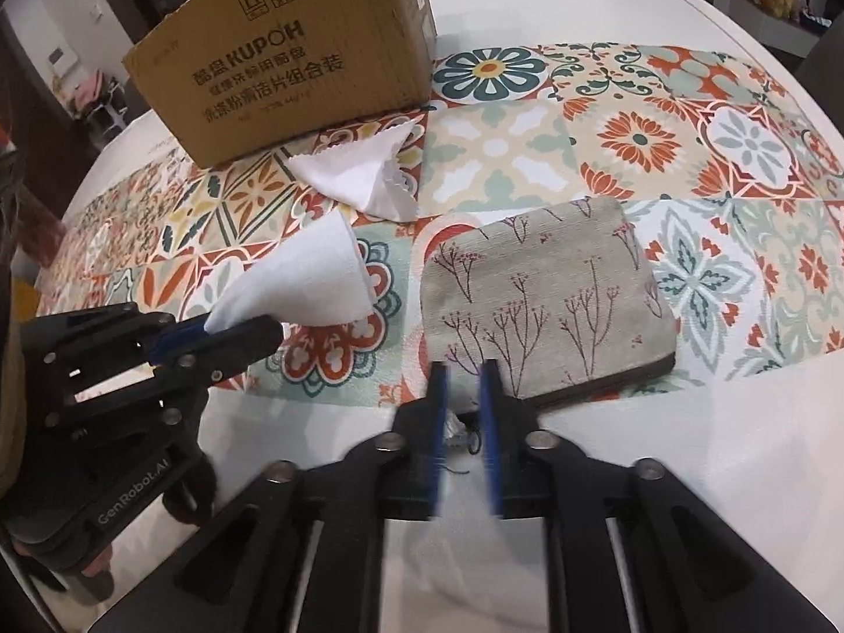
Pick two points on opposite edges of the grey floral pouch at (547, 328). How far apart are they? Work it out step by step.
Real size ≈ 7.7 cm
Opposite edges: (514, 216), (569, 402)
Size in pixels = √((569 − 514)² + (402 − 216)²) = 194 px
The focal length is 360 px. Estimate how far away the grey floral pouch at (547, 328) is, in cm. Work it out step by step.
Distance from the camera = focal length × real size / size in pixels = 360 × 7.7 / 194 = 14.3 cm
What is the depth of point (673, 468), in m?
0.111
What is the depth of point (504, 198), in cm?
18.6
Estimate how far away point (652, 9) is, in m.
0.290
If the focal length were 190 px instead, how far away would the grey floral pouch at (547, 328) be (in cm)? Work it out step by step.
Distance from the camera = focal length × real size / size in pixels = 190 × 7.7 / 194 = 7.5 cm
